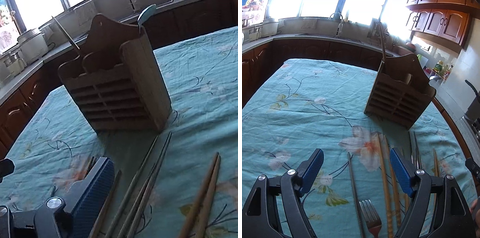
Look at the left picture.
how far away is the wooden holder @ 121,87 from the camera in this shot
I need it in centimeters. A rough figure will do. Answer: Maybe 28 cm.
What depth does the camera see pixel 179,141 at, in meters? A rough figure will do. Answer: That's 0.27 m.
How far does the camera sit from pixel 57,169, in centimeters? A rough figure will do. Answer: That's 36 cm.
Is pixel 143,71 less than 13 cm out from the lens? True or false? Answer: False.
